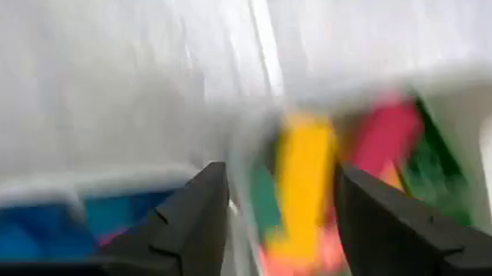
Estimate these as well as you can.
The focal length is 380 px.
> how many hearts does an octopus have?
An octopus has three hearts.
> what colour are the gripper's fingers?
The gripper's fingers are black.
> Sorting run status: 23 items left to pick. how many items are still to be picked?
23 items
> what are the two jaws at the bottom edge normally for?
They are used to grip and pick up objects.
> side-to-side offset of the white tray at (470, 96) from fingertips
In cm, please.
Roughly 10.9cm to the right.
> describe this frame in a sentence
A blurry close view of pale open bins holding brightly coloured items, with a gripper reaching in from the bottom edge.
